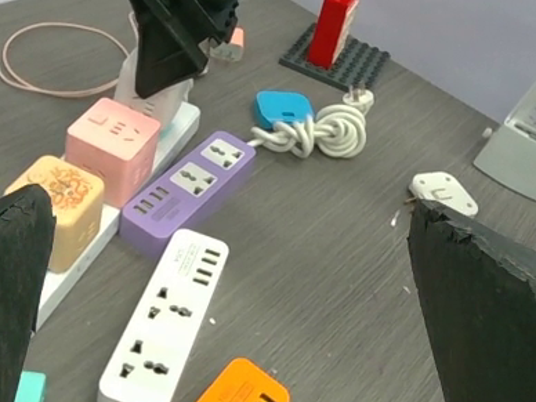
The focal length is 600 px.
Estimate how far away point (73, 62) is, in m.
0.707
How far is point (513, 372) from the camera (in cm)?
9.3
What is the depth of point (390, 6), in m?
0.895
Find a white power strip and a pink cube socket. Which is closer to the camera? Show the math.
White power strip: at (147, 364), depth ≈ 40.9 cm
Pink cube socket: at (111, 145), depth ≈ 47.8 cm
Depths: 40.9 < 47.8
Closer to the camera: white power strip
